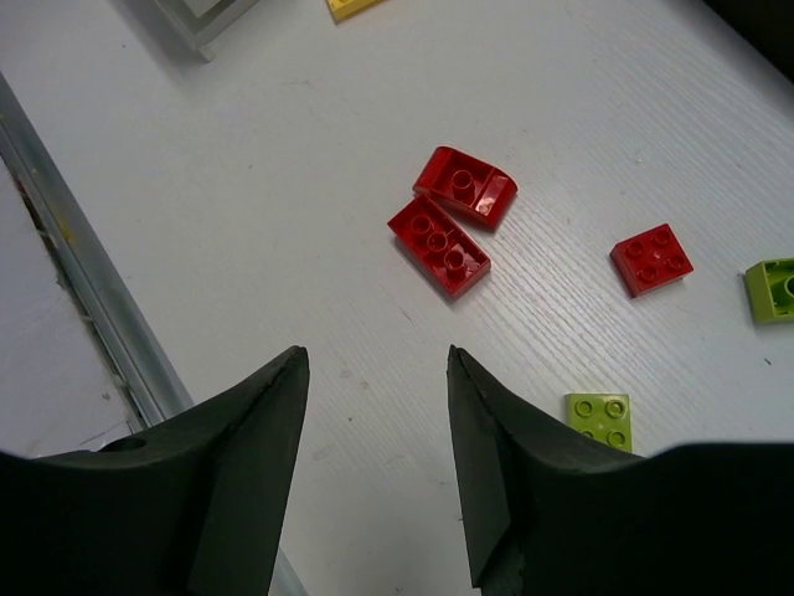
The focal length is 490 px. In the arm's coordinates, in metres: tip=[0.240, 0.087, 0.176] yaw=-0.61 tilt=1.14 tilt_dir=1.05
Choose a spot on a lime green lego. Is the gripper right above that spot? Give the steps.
Lime green lego: pixel (767, 279)
Going straight down, the gripper lands at: (439, 393)
Offset right in the image: about 0.182 m
Offset up in the image: about 0.057 m
Image right, in the arm's axes = (cos(yaw), sin(yaw)) = (cos(-0.61), sin(-0.61)) = (0.820, -0.573)
Image up, in the arm's axes = (-sin(yaw), cos(yaw)) = (0.573, 0.820)
Move = offset right * image right + offset up * image up = 0.182 * (0.820, -0.573) + 0.057 * (0.573, 0.820) = (0.182, -0.058) m
Target = tip + move = (0.240, 0.087) + (0.182, -0.058) = (0.422, 0.029) m
Distance to move = sqrt(0.182^2 + (-0.058)^2) = 0.191 m
Lined up (within 0.02 m)? 0.191 >= 0.02, so no
